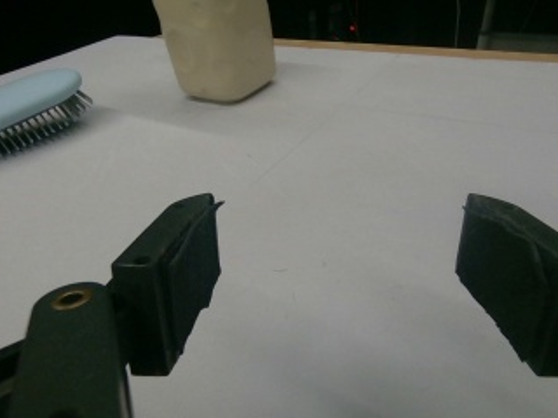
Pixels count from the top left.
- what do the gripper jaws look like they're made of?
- Dark plastic or rubber
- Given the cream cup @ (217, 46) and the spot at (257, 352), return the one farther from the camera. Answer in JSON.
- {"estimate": "cream cup @ (217, 46)"}
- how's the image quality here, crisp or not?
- It's a bit soft and grainy, with dim, uneven lighting.
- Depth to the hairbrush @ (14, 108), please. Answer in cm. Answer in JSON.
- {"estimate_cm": 32.5}
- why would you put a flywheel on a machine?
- It stores rotational energy and smooths out changes in speed.
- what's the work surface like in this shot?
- It's a flat, white or pale grey tabletop with a dark area behind it.
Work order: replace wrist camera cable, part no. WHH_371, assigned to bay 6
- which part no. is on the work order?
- WHH_371
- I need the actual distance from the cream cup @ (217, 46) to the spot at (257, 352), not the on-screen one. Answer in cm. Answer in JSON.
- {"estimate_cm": 26.2}
